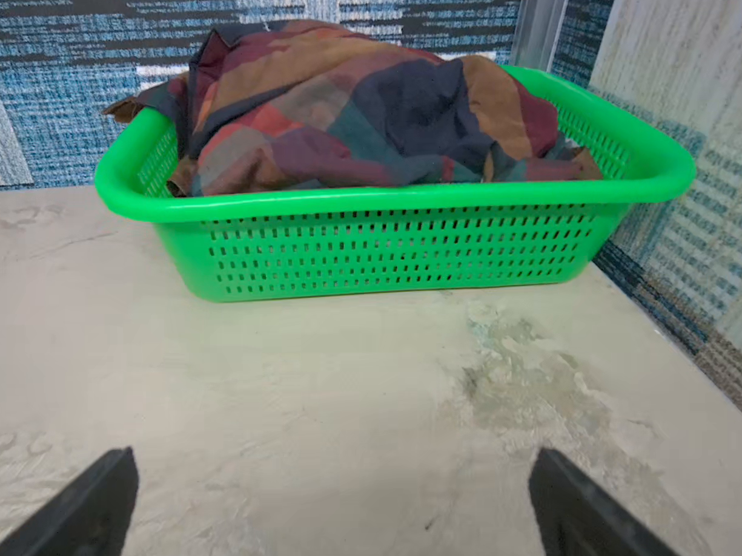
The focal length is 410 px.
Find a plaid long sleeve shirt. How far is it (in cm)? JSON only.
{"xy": [357, 120], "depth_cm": 24.5}
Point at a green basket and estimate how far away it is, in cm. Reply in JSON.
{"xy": [387, 253], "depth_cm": 26.3}
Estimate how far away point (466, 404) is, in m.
0.23
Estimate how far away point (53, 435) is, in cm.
21.8
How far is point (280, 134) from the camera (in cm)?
24.4
